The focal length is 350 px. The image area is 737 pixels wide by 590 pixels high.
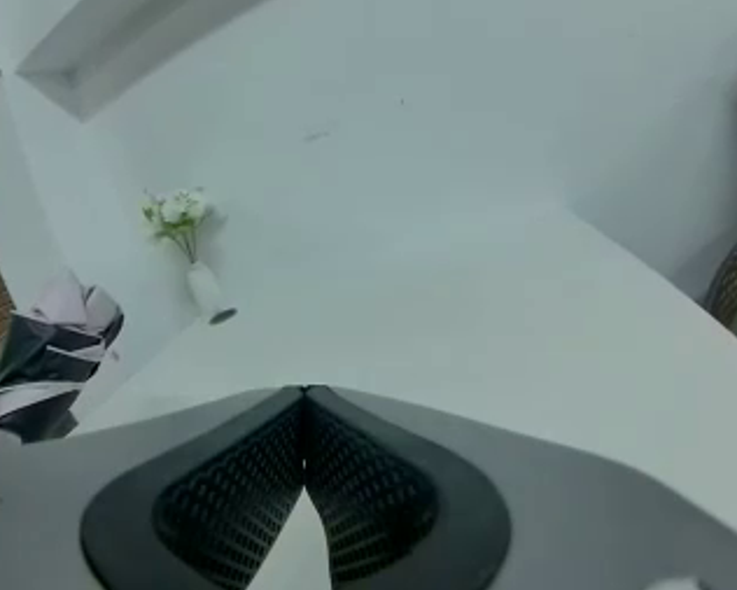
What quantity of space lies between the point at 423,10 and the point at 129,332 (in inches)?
37.15

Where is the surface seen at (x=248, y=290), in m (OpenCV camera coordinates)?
(-0.272, -0.005, 0.777)

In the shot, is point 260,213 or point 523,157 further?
point 260,213

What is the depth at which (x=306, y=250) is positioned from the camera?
0.710 m

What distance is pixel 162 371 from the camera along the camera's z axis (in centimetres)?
54.9

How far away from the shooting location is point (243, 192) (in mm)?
673

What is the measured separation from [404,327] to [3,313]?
1.798 m

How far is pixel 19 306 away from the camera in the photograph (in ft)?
2.410

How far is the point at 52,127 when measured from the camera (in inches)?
22.31

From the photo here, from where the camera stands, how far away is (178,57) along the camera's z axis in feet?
1.818

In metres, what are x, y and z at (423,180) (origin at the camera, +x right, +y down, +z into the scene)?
(0.103, -0.203, 0.616)

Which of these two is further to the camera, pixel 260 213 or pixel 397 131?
pixel 260 213

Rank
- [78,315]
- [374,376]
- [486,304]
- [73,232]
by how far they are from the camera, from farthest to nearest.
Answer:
[73,232] > [486,304] > [374,376] > [78,315]

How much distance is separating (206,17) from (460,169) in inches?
23.28

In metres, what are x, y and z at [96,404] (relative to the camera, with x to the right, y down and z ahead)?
(-0.722, 0.340, 0.802)

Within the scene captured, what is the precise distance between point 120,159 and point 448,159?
2.494ft

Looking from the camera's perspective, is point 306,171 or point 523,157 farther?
point 306,171

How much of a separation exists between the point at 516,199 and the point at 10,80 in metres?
1.135

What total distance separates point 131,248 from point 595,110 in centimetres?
107.0

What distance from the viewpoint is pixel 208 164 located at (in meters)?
0.655

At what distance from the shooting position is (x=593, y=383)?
0.279m

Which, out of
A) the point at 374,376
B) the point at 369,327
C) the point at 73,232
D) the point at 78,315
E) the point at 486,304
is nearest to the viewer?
the point at 78,315

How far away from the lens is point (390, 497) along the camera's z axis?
0.241ft
